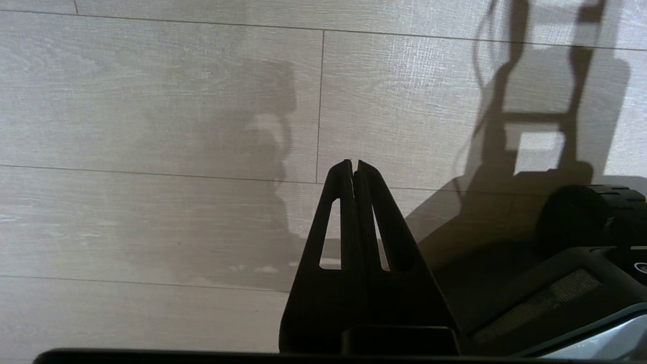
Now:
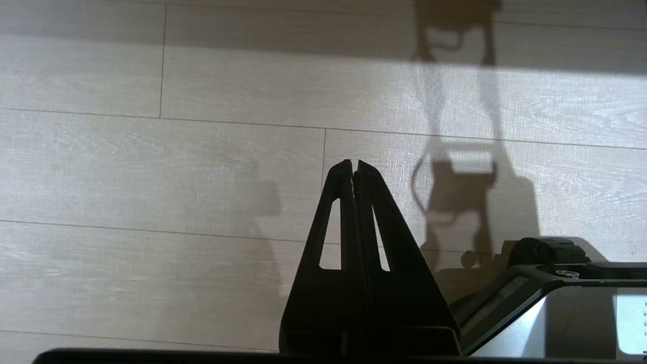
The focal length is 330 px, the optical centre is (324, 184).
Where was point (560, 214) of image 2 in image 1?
[628, 148]
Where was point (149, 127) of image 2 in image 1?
[67, 30]
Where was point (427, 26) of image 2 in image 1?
out of view
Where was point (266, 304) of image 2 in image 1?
[258, 249]
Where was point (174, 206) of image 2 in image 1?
[129, 141]
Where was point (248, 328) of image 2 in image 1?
[241, 271]
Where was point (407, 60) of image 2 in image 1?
out of view
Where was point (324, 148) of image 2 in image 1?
[323, 61]
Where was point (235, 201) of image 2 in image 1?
[207, 135]
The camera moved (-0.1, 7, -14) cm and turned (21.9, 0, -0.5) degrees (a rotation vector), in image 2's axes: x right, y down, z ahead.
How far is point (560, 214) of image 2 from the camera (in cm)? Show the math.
Same point in image 1: (628, 148)
Lens distortion: small
With the camera's turn undone = (628, 148) rotated by (-21.9, 0, 0.5) degrees = (638, 279)
Disparity in x = 638 − 560 = 78 px
Pixels from centre = 638 − 324 = 314 px
Depth = (focal length × move right − pixels from centre × move ahead) / disparity = (330 × (-0.1) − 314 × (-14)) / 78 = (-33 − (-4396)) / 78 = 4363 / 78 = 55.9 cm
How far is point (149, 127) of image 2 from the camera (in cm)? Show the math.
Same point in image 1: (67, 30)
Lens distortion: small
With the camera's turn undone = (67, 30) rotated by (-21.9, 0, 0.5) degrees = (92, 164)
Disparity in x = 92 − 149 = -57 px
Pixels from centre = 92 − 324 = -232 px
Depth = (focal length × move right − pixels from centre × move ahead) / disparity = (330 × (-0.1) − (-232) × (-14)) / (-57) = (-33 − 3248) / (-57) = -3281 / (-57) = 57.6 cm
